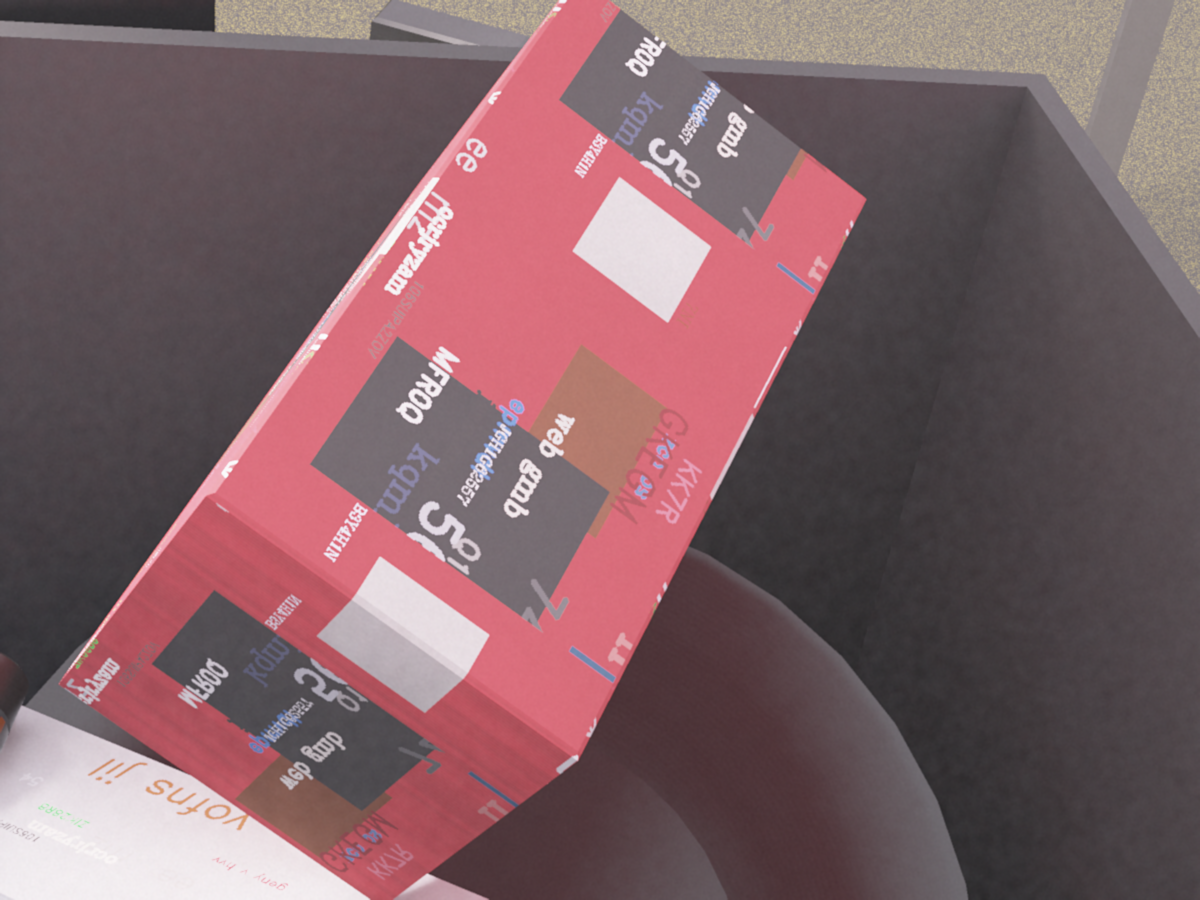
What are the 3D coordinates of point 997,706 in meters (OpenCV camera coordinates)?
(0.090, 0.058, 0.524)

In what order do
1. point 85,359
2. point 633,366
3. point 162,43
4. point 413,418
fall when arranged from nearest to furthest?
point 413,418 < point 633,366 < point 162,43 < point 85,359

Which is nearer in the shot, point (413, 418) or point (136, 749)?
point (413, 418)

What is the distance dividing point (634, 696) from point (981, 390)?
11.3 centimetres

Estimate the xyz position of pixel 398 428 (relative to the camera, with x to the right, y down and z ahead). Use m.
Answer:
(-0.030, -0.003, 0.344)

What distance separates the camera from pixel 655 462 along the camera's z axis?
0.364m

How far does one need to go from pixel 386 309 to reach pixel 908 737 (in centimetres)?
26.5

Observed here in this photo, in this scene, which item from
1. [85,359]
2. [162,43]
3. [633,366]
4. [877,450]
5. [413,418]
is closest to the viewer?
[413,418]

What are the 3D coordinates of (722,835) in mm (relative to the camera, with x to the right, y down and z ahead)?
(25, 80, 478)

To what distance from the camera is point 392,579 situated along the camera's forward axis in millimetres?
331

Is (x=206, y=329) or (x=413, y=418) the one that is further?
(x=206, y=329)

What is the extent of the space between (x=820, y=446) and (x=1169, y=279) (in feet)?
0.424

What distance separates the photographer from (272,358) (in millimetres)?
516

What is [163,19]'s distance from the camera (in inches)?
20.55

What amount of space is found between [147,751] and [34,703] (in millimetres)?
25

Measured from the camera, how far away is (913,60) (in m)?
3.193

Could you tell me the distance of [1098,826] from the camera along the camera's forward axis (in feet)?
1.557

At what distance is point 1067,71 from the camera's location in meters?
3.241

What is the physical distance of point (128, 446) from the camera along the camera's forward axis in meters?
0.523

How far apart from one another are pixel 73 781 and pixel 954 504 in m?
0.225

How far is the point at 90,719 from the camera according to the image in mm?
479

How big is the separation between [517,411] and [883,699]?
261 mm
